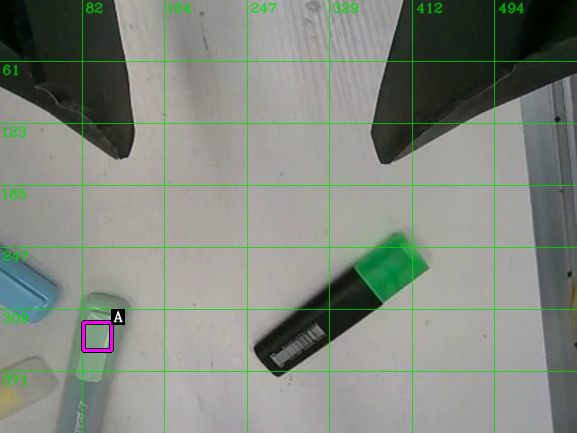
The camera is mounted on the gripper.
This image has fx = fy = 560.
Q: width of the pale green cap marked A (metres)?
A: About 0.022 m.
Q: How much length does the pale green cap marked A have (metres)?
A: About 0.048 m.
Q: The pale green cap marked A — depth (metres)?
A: About 0.294 m.
